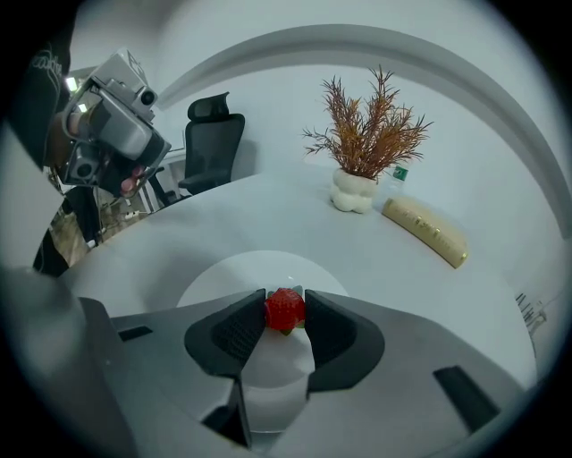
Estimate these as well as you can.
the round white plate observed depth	12.0 cm
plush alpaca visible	N
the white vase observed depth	24.9 cm
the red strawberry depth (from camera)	9.7 cm
